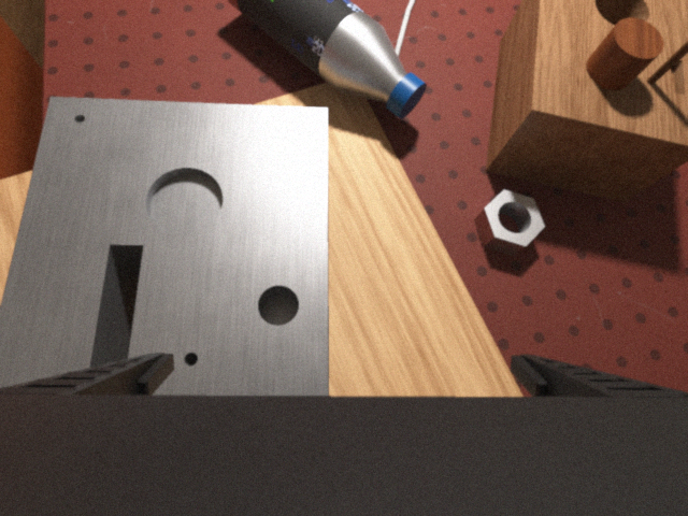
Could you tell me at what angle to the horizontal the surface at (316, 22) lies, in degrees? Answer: 34
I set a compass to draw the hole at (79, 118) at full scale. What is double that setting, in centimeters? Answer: 0.6
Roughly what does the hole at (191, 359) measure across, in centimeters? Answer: 0.7
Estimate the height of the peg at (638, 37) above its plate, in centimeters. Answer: 2.7
